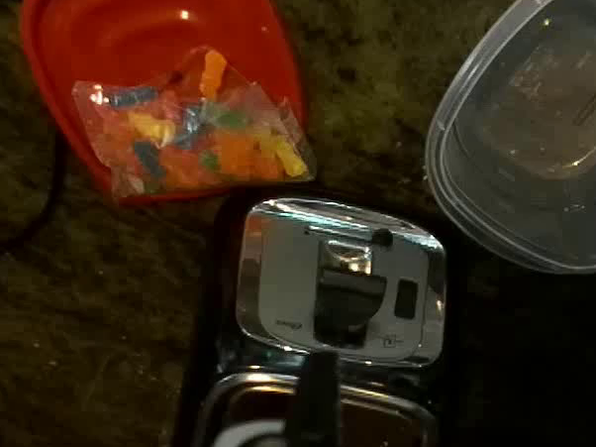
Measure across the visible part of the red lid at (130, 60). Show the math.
True span ≈ 15.2 cm
Edges: (42, 92), (275, 9)
Span in pixels = sqrt((275 - 42)^2 + (92 - 9)^2) = 247 px
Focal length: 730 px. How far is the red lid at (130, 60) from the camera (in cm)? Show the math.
Depth = focal length * true span / span in pixels = 730 * 15.2 / 247 = 44.9 cm
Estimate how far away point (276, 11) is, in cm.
43.1
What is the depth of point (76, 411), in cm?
62.6
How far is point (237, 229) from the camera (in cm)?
44.8
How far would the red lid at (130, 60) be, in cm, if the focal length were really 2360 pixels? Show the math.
Depth = focal length * true span / span in pixels = 2360 * 15.2 / 247 = 145.2 cm
